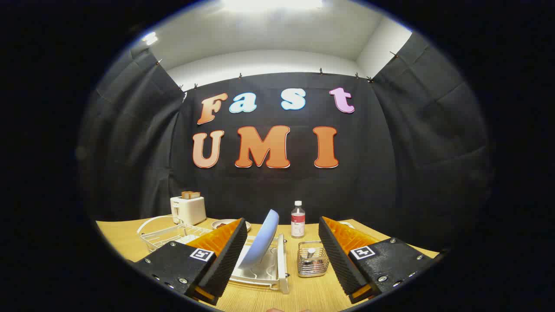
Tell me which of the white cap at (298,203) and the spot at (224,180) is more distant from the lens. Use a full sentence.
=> Comparing the spot at (224,180) and the white cap at (298,203), the more distant object is the spot at (224,180).
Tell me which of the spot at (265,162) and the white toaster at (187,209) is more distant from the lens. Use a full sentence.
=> Comparing the white toaster at (187,209) and the spot at (265,162), the more distant object is the spot at (265,162).
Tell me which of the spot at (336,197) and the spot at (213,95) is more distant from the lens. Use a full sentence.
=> Comparing the spot at (213,95) and the spot at (336,197), the more distant object is the spot at (213,95).
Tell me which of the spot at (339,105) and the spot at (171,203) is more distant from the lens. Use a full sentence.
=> Comparing the spot at (171,203) and the spot at (339,105), the more distant object is the spot at (339,105).
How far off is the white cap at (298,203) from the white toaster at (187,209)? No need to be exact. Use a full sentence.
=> The straight-line distance between the white toaster at (187,209) and the white cap at (298,203) is 0.50 meters.
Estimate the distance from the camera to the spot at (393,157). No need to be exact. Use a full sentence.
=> The photo places the spot at (393,157) at a depth of 0.79 meters.
